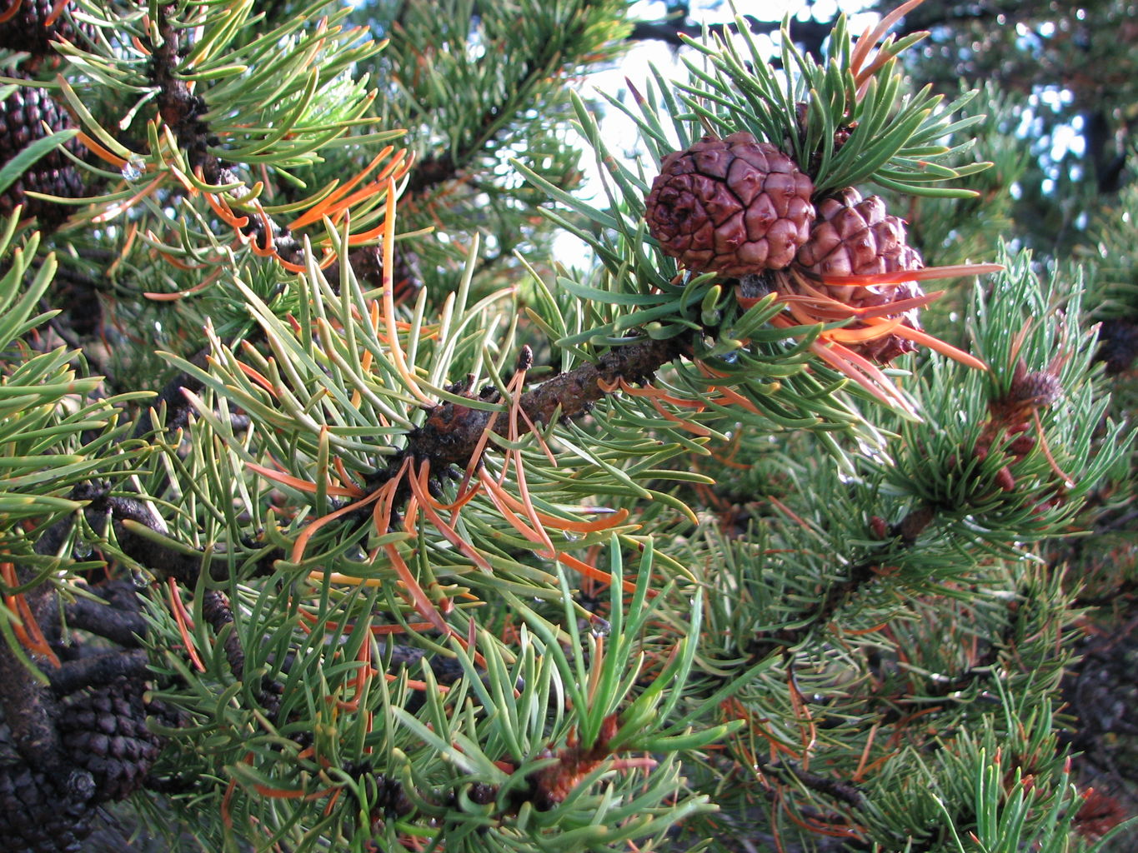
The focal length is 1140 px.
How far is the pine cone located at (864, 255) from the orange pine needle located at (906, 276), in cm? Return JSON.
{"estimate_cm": 1.7}
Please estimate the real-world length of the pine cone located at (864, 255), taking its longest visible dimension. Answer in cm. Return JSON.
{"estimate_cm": 4.1}
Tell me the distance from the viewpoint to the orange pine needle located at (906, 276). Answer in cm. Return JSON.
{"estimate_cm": 25.3}
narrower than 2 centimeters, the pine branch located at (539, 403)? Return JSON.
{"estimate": true}
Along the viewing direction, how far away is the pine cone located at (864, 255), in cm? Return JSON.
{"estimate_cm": 26.8}
